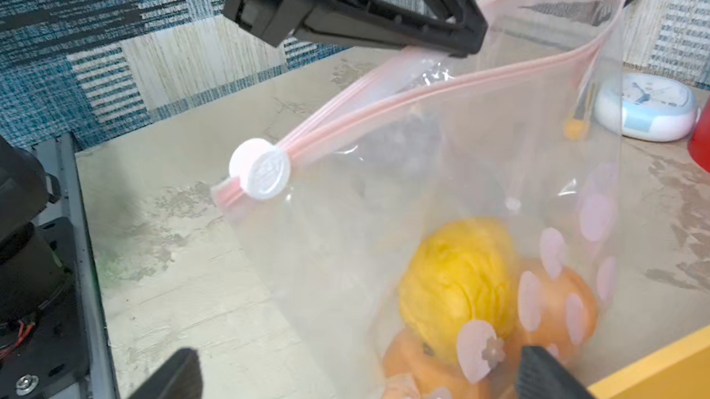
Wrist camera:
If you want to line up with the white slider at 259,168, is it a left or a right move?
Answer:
left
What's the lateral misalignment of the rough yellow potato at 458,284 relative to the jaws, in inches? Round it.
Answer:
right: 2 in
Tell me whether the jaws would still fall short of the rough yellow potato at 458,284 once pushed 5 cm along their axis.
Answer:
yes
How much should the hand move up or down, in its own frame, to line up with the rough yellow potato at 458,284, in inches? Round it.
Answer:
down: 2 in
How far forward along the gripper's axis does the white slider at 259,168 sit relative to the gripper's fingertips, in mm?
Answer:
about 51 mm
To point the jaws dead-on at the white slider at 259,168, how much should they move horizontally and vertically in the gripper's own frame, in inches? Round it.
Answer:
left: 1 in; up: 1 in
